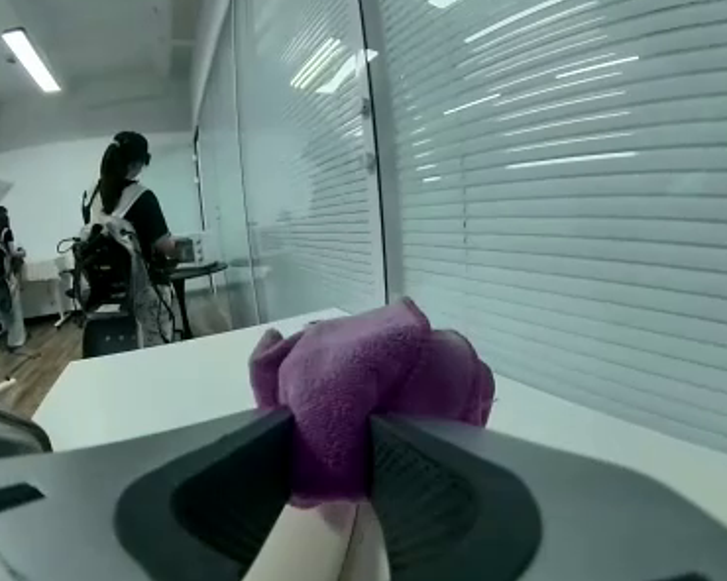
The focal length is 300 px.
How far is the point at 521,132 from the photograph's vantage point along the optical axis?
1.021ft

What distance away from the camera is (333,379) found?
10.1 cm

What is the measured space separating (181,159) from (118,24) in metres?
1.97

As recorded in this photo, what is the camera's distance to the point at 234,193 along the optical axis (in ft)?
5.18

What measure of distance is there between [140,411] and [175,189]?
13.965ft

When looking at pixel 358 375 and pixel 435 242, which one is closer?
pixel 358 375

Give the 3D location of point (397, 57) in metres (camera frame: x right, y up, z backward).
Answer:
(0.070, 0.400, -0.426)

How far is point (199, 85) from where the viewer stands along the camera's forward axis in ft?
7.67

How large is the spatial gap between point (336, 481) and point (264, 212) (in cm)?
121.5

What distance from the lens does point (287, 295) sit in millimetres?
1098

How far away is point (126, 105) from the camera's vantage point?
2.83m

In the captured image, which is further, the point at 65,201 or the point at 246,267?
the point at 65,201

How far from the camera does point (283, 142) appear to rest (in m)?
0.88

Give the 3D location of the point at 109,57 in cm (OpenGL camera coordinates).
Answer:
(-315.4, 288.4, -222.7)

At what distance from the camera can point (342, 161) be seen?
61.8 cm

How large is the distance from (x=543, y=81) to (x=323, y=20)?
592mm

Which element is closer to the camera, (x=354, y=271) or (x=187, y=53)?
(x=354, y=271)

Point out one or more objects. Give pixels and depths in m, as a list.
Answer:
- purple cloth (366,383): 0.102 m
